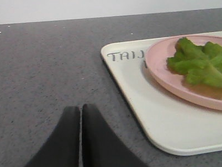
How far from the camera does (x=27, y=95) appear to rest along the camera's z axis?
0.380 m

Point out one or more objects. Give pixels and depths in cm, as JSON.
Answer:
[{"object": "leaf", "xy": [209, 63], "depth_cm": 40.5}, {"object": "tray", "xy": [173, 124], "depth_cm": 33.5}]

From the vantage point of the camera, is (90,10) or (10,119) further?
(90,10)

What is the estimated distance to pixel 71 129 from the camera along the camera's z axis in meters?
0.094

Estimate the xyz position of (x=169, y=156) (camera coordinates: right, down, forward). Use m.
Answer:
(0.059, 0.074, 0.298)

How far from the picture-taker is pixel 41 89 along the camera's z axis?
392 millimetres

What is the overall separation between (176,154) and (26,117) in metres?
0.178

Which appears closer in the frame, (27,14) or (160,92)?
(160,92)

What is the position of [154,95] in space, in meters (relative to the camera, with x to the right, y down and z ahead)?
(0.058, 0.016, 0.383)

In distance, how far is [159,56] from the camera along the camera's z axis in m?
0.456

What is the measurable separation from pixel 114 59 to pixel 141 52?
54mm

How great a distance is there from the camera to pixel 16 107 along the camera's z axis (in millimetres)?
354

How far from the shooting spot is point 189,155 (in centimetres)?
30.1

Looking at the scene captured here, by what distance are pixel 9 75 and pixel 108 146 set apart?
14.87 inches

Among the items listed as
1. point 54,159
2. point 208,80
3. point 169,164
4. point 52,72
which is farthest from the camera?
point 52,72

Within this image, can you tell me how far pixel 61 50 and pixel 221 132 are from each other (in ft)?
0.992

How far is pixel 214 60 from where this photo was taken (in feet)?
1.378

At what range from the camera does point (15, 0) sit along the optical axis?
60.1 cm
